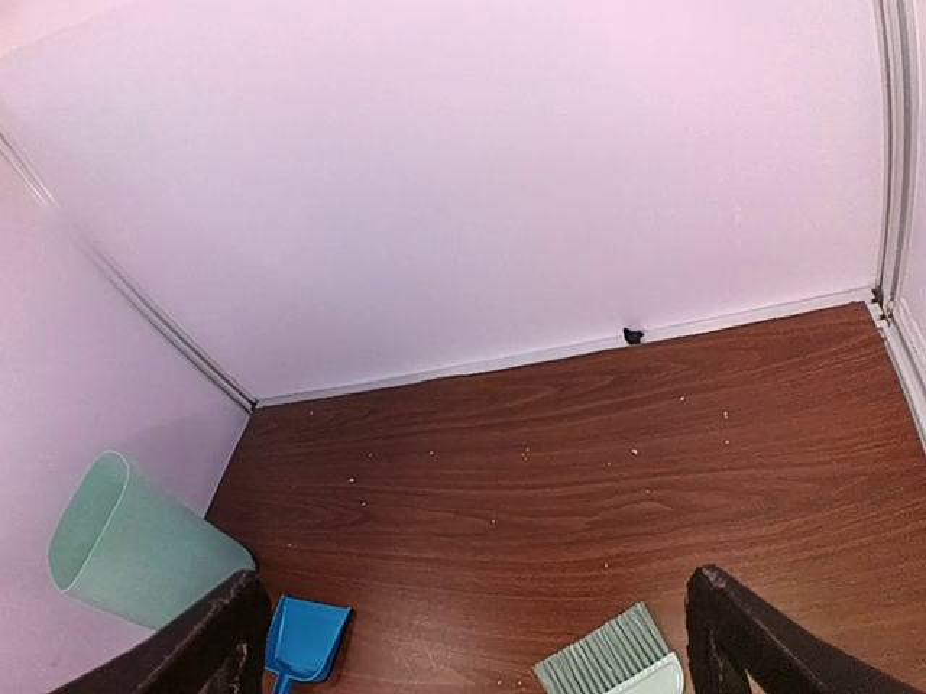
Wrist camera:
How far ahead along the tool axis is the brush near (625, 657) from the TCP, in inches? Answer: 6.5 in
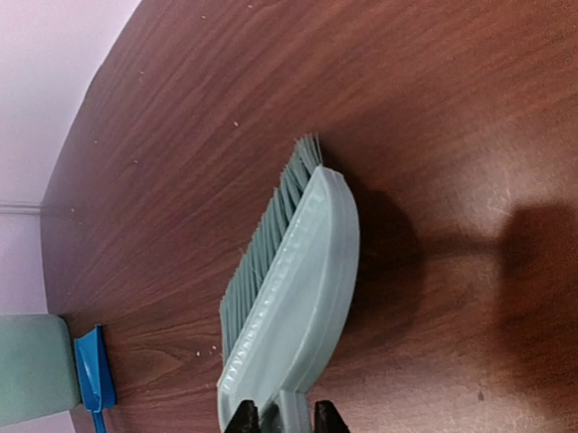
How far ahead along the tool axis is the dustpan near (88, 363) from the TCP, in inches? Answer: 9.5 in
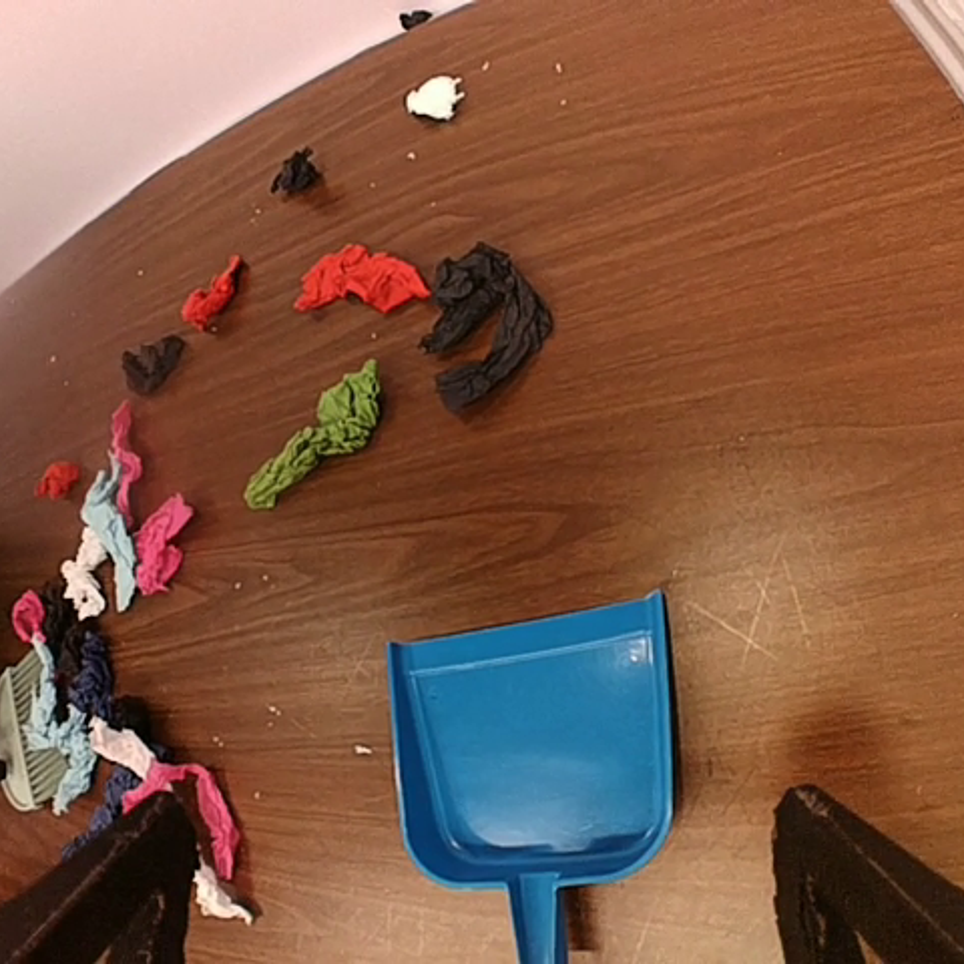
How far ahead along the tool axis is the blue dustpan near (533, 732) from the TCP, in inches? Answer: 5.7 in
